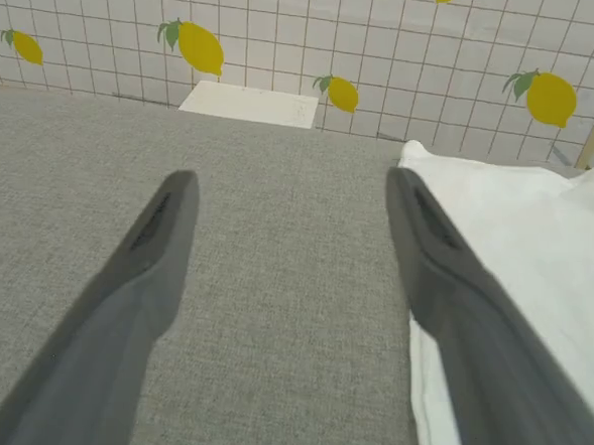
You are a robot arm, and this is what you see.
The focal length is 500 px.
What is the distance between the camera and the white box located at [250, 103]? Roughly is fine. 84 cm
Guess how far the spot at [432, 93] is from the lens. Roughly is fine. 84 cm
What's the difference between how far the spot at [76, 80] is and how far the spot at [288, 406] is from the camera? Roughly is fine. 73 cm
How far away does the spot at [417, 389] sit from the point where this was shot? Roughly is fine. 20 cm
What's the distance to the spot at [542, 28] from the camera position? Roughly is fine. 74 cm
From the camera, how far is the spot at [63, 162]? Roughly is fine. 30 cm
